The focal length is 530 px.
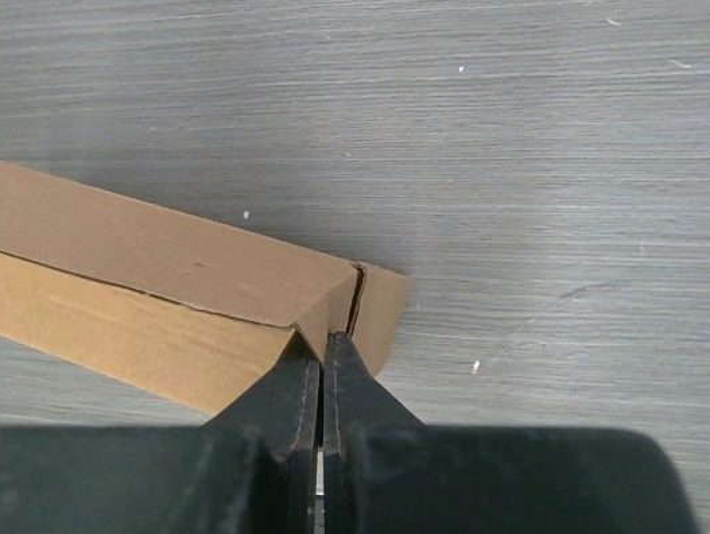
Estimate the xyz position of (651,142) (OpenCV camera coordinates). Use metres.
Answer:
(0.182, -0.077, 0.331)

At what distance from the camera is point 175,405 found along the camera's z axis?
0.370m

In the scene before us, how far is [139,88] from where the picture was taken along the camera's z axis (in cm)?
37.9

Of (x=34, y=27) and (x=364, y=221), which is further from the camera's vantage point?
(x=34, y=27)

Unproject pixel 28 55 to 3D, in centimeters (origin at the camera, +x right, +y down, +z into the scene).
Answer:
(-24.9, -16.1, 39.2)

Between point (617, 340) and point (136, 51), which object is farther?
point (136, 51)

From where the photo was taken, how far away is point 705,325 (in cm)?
32.5

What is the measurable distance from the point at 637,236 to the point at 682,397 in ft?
0.333

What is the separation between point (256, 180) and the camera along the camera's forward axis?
0.365 meters

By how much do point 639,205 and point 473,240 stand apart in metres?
0.102

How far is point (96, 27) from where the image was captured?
0.384m

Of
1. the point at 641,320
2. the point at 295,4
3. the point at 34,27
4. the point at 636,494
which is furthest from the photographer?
the point at 34,27

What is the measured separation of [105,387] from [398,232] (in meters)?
0.241

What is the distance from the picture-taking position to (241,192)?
1.202ft

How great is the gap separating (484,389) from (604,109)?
0.191 m

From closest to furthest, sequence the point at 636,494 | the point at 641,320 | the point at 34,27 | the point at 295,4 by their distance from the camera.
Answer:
the point at 636,494 → the point at 641,320 → the point at 295,4 → the point at 34,27

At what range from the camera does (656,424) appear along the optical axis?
0.328 m

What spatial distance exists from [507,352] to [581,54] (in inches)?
7.61

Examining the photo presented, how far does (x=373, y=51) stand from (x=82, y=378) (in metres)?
0.313

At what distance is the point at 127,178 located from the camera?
379 millimetres

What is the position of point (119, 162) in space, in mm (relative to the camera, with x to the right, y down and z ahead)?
(-173, -77, 380)

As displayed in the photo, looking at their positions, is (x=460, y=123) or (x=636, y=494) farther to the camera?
(x=460, y=123)

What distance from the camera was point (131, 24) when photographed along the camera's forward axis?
0.381 meters
